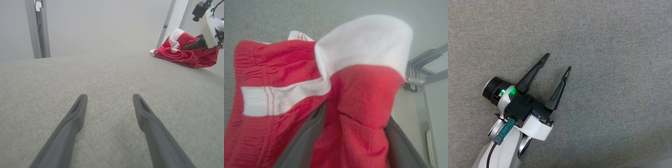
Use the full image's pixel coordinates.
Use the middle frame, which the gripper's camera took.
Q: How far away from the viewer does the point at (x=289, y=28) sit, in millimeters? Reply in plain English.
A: The range from the camera to the point at (x=289, y=28) is 156 mm.
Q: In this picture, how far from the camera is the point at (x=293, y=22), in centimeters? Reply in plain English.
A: The point at (x=293, y=22) is at a depth of 16 cm.
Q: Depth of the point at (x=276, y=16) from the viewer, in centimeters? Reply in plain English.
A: The point at (x=276, y=16) is at a depth of 16 cm.
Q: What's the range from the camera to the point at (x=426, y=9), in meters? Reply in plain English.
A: The z-distance from the camera to the point at (x=426, y=9) is 0.36 m.
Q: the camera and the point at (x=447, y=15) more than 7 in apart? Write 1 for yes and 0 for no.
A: 1
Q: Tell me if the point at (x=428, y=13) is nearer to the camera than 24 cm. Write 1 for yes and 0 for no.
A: 0
